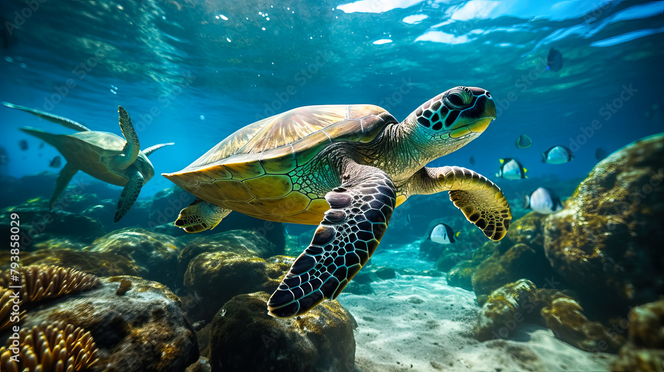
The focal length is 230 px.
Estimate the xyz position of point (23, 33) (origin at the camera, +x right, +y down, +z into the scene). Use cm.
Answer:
(-1566, -774, 1143)

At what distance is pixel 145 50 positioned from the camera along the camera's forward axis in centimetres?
1301

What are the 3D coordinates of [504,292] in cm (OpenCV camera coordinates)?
(349, 215, 455)

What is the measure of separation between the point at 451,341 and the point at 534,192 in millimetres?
3503

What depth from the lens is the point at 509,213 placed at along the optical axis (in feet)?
10.6

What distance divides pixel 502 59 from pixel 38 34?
25309 mm

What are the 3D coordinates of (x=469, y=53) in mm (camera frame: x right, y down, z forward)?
(7686, -7426, 12617)

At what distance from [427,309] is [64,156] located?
1090 centimetres

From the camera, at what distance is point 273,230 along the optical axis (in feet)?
26.0

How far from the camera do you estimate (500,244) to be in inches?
259

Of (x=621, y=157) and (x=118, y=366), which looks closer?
(x=118, y=366)

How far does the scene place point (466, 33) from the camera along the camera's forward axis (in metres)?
11.1

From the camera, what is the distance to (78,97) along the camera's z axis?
68.3ft

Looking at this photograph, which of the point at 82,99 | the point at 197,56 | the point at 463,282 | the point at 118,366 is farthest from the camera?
the point at 82,99

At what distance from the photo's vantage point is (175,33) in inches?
449

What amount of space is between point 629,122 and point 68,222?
52.0 metres

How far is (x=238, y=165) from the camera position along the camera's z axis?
2396 mm

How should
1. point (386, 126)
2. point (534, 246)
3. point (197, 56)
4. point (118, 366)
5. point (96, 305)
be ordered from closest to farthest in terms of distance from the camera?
point (118, 366) → point (96, 305) → point (386, 126) → point (534, 246) → point (197, 56)

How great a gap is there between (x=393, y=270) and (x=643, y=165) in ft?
25.3

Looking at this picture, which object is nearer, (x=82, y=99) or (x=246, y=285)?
(x=246, y=285)

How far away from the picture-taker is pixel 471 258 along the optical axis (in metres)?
9.59

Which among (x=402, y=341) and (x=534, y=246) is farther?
(x=534, y=246)

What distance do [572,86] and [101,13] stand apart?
28946mm
